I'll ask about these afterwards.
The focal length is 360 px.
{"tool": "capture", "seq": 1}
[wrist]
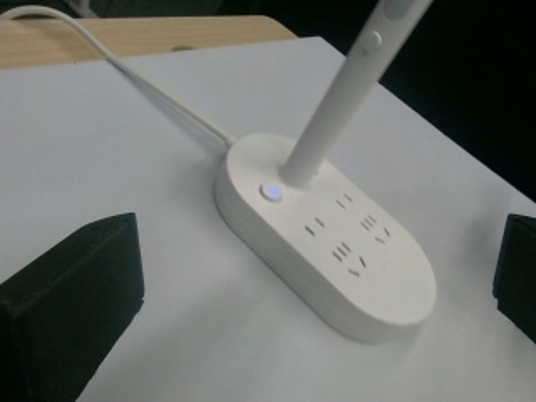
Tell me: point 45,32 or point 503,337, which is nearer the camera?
When point 45,32 and point 503,337 are compared by distance to the camera, the closer is point 503,337.
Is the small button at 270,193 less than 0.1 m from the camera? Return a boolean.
false
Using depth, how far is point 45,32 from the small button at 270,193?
The distance separating point 45,32 and the small button at 270,193 is roughly 0.28 m.
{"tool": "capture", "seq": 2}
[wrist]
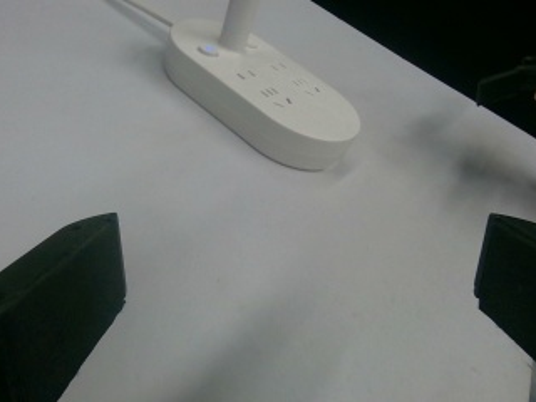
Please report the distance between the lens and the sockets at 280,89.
In this image, the depth of the sockets at 280,89 is roughly 0.28 m.
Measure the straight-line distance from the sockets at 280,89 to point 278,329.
Measured in 3D, the distance from the sockets at 280,89 to point 278,329 is 0.18 m.
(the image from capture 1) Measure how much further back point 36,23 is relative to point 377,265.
How much farther point 36,23 is than point 377,265 from the camera: 0.12 m.
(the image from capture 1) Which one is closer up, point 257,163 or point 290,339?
From the camera's viewpoint, the closer of point 257,163 and point 290,339 is point 290,339.
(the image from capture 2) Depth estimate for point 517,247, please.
The image puts point 517,247 at a depth of 0.08 m.
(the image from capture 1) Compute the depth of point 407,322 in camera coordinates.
Point 407,322 has a depth from the camera of 0.22 m.
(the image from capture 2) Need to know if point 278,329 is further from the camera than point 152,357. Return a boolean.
true
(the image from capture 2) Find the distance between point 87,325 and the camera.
The image puts point 87,325 at a depth of 0.07 m.
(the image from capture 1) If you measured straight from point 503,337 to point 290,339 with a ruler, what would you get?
A string stretched from point 503,337 to point 290,339 would measure 0.20 m.
